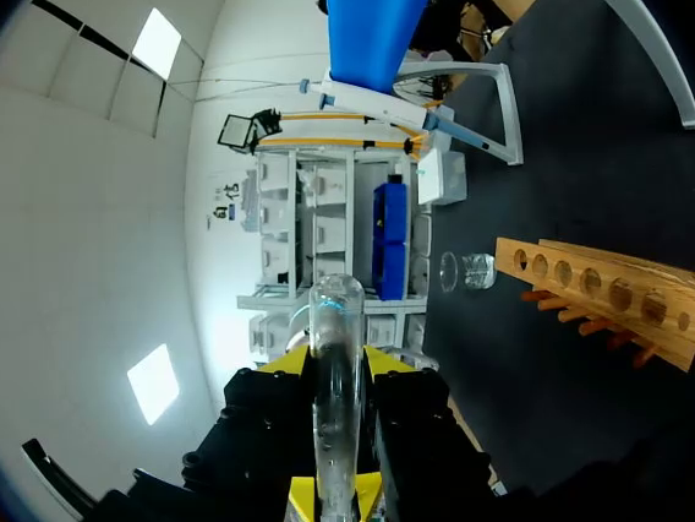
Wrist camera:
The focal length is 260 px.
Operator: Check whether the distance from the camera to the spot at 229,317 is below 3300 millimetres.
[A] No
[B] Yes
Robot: B
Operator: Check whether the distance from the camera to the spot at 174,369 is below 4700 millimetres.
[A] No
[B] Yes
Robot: B
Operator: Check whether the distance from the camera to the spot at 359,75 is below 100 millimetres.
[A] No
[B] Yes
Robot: A
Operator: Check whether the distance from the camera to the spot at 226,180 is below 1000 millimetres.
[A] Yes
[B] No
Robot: B
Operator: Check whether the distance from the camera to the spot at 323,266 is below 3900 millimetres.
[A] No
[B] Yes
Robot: B
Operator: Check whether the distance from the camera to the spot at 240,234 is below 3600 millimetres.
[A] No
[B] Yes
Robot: B
